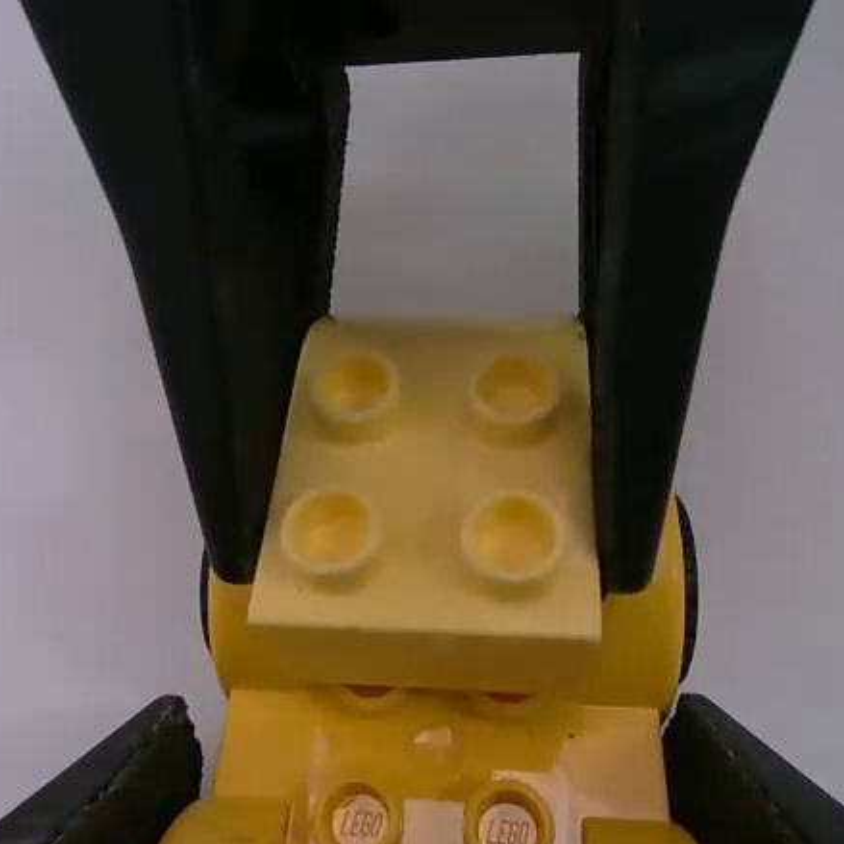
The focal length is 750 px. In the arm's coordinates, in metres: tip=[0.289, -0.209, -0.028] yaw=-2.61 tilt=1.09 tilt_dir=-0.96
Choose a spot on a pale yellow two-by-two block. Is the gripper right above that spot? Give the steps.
Pale yellow two-by-two block: pixel (423, 452)
Where the gripper would land: (422, 741)
Error right in the image ≈ 0.006 m
Error up in the image ≈ 0.020 m
Image right, in the arm's axes = (cos(yaw), sin(yaw)) = (cos(-2.61), sin(-2.61)) = (-0.862, -0.507)
Image up, in the arm's axes = (-sin(yaw), cos(yaw)) = (0.507, -0.862)
Move = error right * image right + error up * image up = 0.006 * (-0.862, -0.507) + 0.020 * (0.507, -0.862) = (0.005, -0.020) m
Goal = tip + move = (0.289, -0.209) + (0.005, -0.020) = (0.294, -0.229) m
Length of the move = sqrt(0.005^2 + (-0.020)^2) = 0.021 m
Lined up (within 0.02 m)? 0.021 >= 0.02, so no
